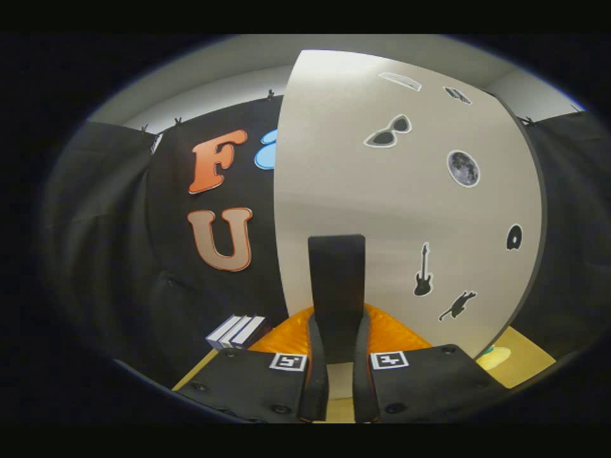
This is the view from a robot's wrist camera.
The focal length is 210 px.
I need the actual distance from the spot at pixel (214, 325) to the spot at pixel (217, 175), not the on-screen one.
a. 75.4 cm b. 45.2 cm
a.
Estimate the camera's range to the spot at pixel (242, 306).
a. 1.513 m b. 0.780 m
b.
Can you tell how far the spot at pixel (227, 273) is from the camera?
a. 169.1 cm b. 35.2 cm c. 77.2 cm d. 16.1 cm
c.
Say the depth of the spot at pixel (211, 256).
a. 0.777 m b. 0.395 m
a.
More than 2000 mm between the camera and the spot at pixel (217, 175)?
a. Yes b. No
b.
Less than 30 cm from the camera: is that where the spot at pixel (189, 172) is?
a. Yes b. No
b.
